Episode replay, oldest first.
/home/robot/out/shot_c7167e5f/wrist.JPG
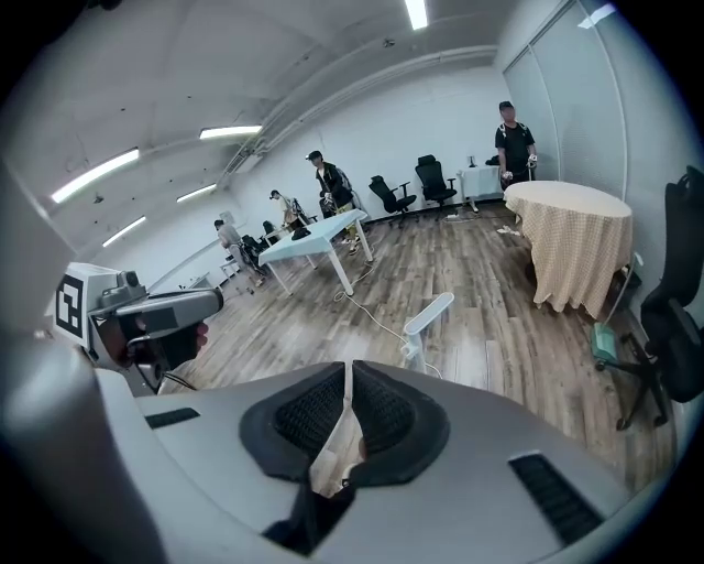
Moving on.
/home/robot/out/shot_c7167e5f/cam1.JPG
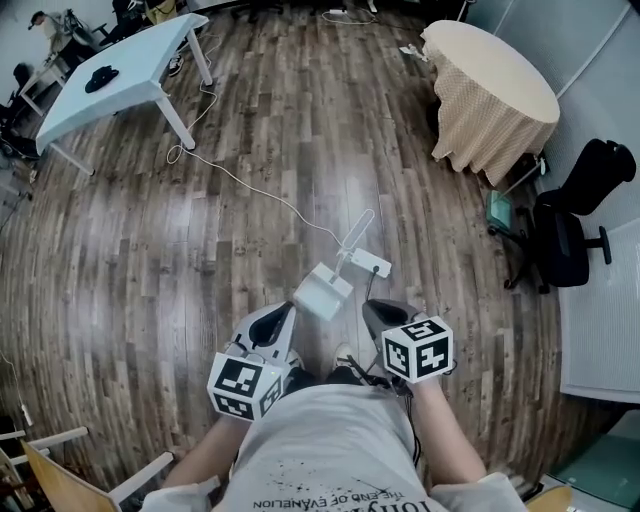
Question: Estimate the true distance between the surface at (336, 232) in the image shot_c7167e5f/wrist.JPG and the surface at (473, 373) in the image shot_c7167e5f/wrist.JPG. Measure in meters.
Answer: 1.61 m

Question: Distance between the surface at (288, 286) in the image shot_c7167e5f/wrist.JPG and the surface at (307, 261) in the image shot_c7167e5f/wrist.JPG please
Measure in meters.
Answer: 0.94 m

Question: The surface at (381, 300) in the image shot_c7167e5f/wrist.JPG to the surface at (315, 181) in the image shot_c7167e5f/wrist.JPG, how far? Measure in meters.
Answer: 3.94 m

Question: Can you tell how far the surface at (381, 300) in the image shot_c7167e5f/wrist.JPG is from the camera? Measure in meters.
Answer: 1.65 m

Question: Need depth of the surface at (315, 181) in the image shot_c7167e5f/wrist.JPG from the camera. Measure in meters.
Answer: 4.04 m

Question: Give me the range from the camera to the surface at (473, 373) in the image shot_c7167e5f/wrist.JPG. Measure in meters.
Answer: 0.77 m

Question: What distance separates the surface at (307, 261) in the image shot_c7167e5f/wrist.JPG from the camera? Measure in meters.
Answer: 3.56 m

